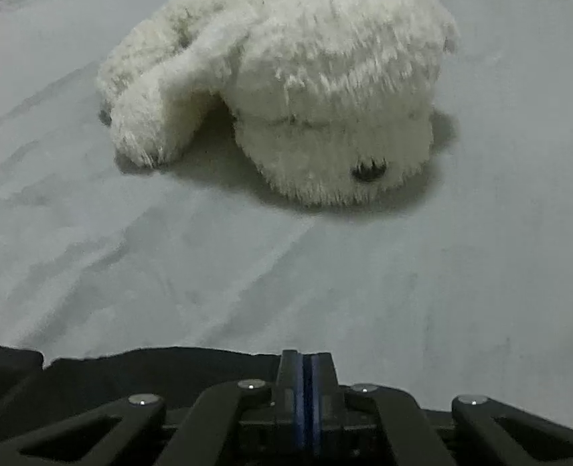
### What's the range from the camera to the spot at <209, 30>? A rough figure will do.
25cm.

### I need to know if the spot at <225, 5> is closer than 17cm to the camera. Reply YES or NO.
NO.

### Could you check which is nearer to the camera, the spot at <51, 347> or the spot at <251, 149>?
The spot at <51, 347>.

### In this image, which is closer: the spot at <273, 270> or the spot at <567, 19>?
The spot at <273, 270>.

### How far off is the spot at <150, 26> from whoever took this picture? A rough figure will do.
37cm.

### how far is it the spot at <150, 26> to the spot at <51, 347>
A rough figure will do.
27cm.

